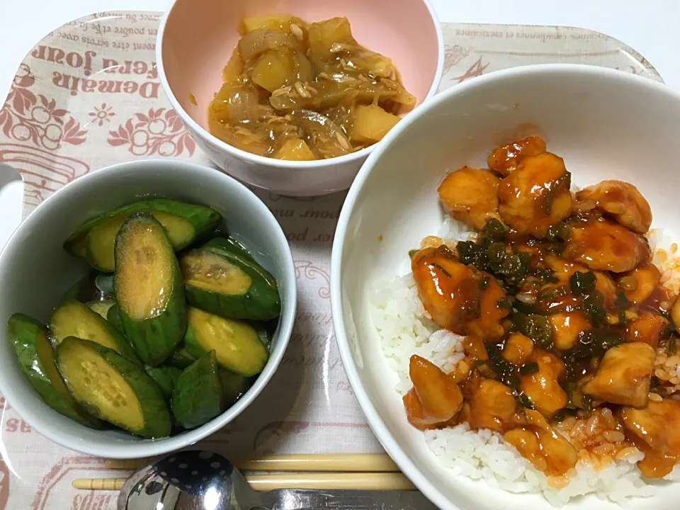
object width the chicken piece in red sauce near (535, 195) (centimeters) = 3.3
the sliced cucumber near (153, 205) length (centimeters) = 6.9
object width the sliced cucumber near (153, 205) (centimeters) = 3.3
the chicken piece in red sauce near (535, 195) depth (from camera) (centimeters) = 36.4
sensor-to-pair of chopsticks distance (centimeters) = 37.2
